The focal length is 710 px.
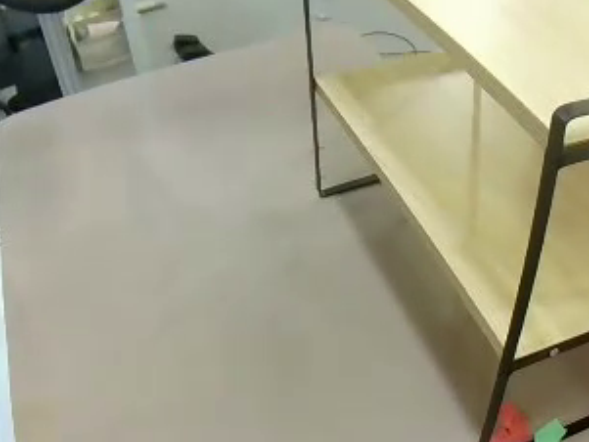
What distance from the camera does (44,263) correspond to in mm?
837

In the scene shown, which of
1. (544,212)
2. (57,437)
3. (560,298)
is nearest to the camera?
(544,212)

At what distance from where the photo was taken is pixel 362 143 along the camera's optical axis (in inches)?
25.05

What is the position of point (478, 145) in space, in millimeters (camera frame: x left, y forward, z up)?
(-160, 609, 68)

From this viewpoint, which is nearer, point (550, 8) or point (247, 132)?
point (550, 8)

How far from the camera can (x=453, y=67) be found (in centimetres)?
71.5

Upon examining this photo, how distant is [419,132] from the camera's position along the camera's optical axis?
63.8 cm

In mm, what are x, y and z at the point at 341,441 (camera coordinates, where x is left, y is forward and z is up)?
(-42, 600, -190)

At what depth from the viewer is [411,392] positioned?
2.059ft

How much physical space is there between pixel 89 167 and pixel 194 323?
0.354 m

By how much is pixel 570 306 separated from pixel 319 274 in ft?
1.069

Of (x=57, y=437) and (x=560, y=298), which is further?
(x=57, y=437)

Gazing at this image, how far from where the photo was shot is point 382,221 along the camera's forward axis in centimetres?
79.2

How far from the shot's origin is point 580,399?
589 millimetres

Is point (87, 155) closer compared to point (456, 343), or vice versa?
point (456, 343)

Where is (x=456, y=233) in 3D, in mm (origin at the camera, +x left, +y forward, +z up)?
(-125, 540, -8)

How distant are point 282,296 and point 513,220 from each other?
0.280 metres

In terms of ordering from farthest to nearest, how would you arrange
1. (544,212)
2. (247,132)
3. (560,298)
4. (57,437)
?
(247,132) → (57,437) → (560,298) → (544,212)

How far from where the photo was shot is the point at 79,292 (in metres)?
0.790

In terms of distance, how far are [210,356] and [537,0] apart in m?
0.448

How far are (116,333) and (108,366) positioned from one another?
0.043 m

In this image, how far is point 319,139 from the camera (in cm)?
91.7

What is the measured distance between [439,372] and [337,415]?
10.3cm
